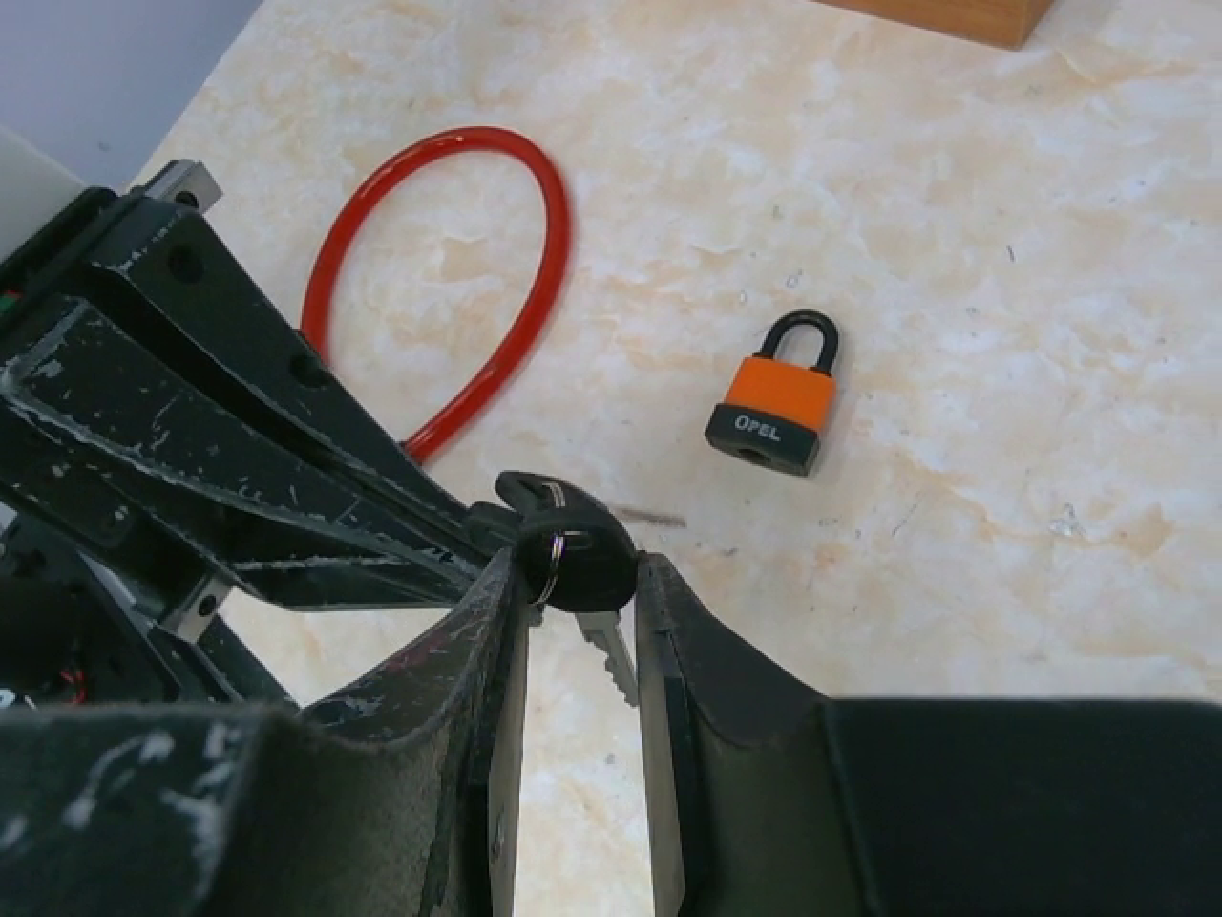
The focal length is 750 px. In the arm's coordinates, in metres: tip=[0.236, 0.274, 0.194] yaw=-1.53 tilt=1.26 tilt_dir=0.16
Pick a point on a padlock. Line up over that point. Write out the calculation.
Padlock: pixel (770, 419)
Going straight down, the gripper lands at: (592, 566)
Offset right in the picture ≈ 0.019 m
Offset up in the picture ≈ 0.093 m
Picture right, in the arm's axes = (cos(yaw), sin(yaw)) = (cos(-1.53), sin(-1.53)) = (0.041, -0.999)
Picture up, in the arm's axes = (-sin(yaw), cos(yaw)) = (0.999, 0.041)
Move = offset right × picture right + offset up × picture up = 0.019 × (0.041, -0.999) + 0.093 × (0.999, 0.041) = (0.094, -0.015) m
Target = tip + move = (0.236, 0.274) + (0.094, -0.015) = (0.330, 0.259) m
Distance to move = √(0.094² + (-0.015)²) = 0.095 m
Lined up already (within 0.02 m)? 0.095 ≥ 0.02, so no
